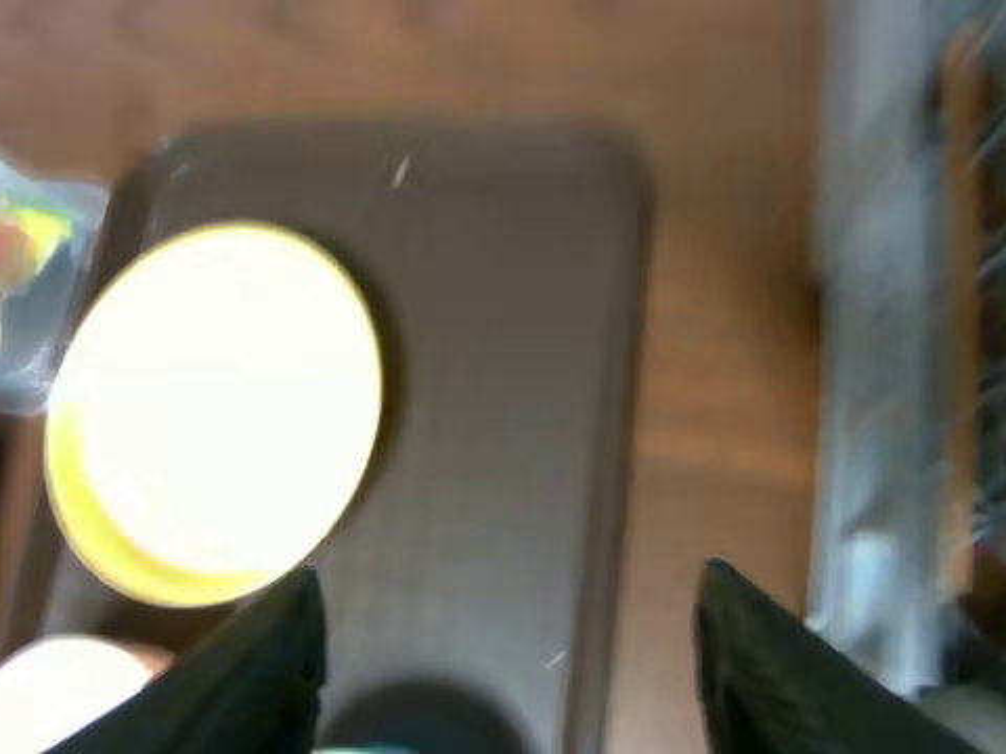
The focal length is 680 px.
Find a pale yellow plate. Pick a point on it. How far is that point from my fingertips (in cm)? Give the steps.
Where the fingertips would meet: at (495, 623), depth ≈ 9.5 cm
Pale yellow plate: at (216, 409), depth ≈ 35.0 cm
Ahead = object depth − fingertip depth = 35.0 − 9.5 = 25.5 cm
Right of the fingertips ≈ -14.4 cm
Down from the fingertips ≈ -1.7 cm
Total distance = √(ahead² + right² + down²) = √(25.5² + (-14.4)² + (-1.7)²) = 29.3 cm
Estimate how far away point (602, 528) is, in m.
0.30
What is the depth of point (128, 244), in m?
0.39
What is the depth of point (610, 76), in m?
0.35
